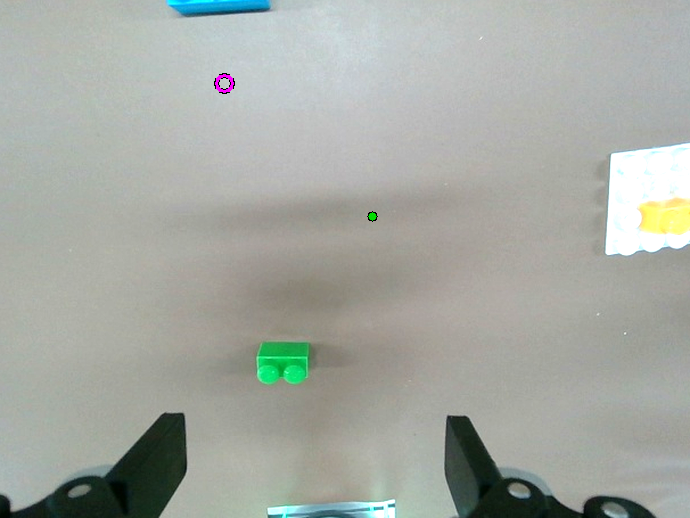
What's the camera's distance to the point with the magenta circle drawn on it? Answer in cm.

47.8 cm

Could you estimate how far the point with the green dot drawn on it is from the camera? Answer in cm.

53.3 cm

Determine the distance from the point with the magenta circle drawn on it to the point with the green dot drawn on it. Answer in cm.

22.3 cm

